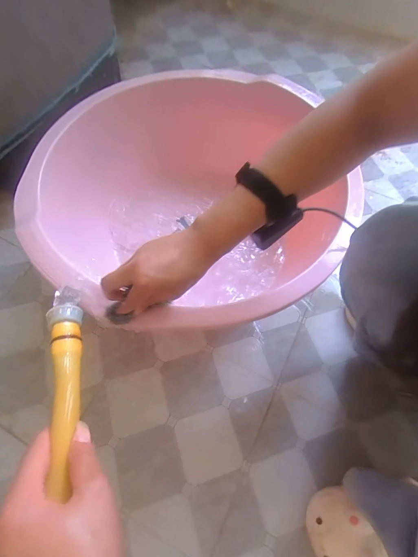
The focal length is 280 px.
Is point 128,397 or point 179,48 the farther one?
point 179,48

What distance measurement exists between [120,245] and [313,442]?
0.58 meters

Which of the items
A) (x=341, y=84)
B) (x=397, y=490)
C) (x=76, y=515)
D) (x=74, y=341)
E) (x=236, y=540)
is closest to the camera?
(x=76, y=515)

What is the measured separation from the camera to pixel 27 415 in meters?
0.51

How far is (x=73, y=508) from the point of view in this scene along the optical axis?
0.587ft

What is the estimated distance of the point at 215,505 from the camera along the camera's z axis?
0.47m

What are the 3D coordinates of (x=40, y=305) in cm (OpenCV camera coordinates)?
(-36.5, 5.8, 60.5)

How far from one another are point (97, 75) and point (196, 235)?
709 mm

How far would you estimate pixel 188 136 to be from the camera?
676mm

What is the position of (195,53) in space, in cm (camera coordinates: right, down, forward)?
(-5.1, -83.7, 103.7)

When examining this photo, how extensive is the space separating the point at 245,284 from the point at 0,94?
0.62 meters

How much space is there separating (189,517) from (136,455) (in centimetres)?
12.9

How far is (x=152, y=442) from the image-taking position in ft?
1.65

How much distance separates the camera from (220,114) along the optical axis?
63.9 cm

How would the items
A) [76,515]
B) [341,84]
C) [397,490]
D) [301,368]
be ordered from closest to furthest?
[76,515] → [397,490] → [301,368] → [341,84]

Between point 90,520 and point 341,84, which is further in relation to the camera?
point 341,84

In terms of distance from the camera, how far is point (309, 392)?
54.8 cm

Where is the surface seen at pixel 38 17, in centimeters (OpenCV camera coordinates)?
(-33.1, -50.6, 54.2)

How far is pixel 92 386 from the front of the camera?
0.54 m

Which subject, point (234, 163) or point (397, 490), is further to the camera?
point (234, 163)

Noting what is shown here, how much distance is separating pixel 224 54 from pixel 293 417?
1.23 meters

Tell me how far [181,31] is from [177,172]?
853 mm

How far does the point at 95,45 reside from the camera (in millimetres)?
693
